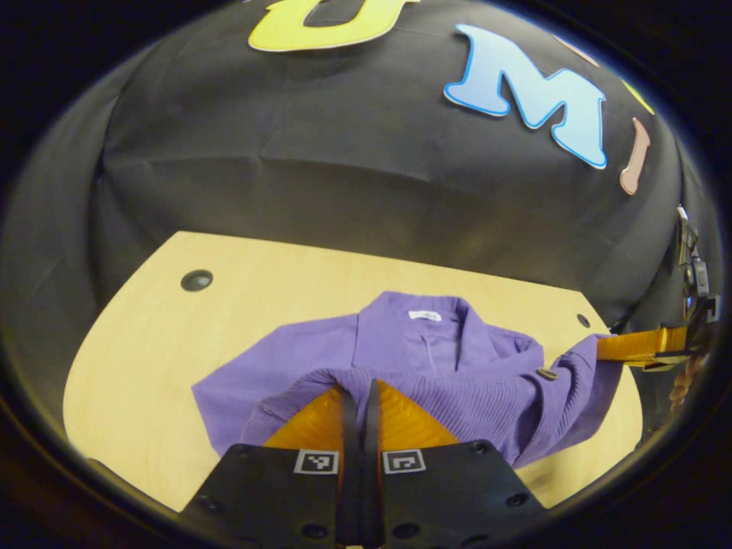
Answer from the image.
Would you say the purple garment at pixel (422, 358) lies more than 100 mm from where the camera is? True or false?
True
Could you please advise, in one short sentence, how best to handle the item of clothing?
Grip the fabric gently by its edges and move it slowly, so that it doesn't snag or bunch up.
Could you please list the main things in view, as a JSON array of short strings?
["purple garment", "light wooden table", "black fabric backdrop", "colourful cut-out letters", "gripper with orange fingers in the foreground", "second orange gripper at the right"]
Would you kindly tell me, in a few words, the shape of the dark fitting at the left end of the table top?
Round, like a disc
